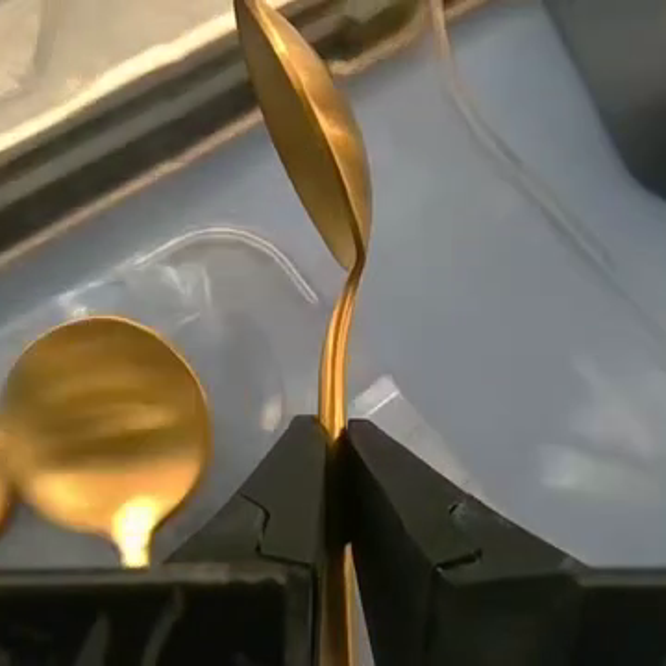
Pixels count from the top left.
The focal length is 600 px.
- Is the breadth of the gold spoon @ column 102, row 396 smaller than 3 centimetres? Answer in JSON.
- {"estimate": false}
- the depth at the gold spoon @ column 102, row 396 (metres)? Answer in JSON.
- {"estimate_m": 0.142}
